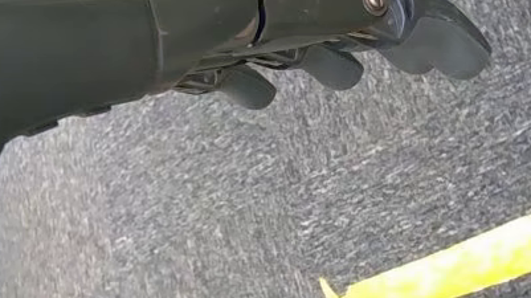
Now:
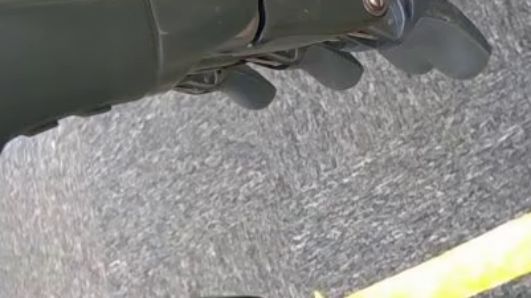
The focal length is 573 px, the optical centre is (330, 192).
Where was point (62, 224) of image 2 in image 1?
[70, 198]
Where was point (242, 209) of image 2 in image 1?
[251, 192]
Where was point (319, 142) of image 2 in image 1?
[331, 128]
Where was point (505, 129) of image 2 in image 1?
[520, 123]
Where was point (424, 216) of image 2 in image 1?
[433, 208]
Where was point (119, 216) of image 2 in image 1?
[127, 193]
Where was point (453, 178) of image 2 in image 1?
[465, 170]
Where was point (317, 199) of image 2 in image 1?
[326, 185]
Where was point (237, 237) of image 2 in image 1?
[244, 220]
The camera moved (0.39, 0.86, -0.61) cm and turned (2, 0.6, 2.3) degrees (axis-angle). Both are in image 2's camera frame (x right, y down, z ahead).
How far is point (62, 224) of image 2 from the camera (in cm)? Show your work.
In image 1: (70, 198)
Lens distortion: small
Without the rotation = (70, 198) rotated by (-2, -0.6, -2.3) degrees = (63, 229)
Disparity in y = 229 - 224 = 5 px, too small to triangulate
Estimated depth ≈ 113.1 cm
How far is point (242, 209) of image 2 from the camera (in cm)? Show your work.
In image 1: (251, 192)
Lens distortion: small
Without the rotation = (251, 192) rotated by (-2, -0.6, -2.3) degrees = (245, 215)
Disparity in y = 215 - 209 = 6 px, too small to triangulate
Estimated depth ≈ 86.2 cm
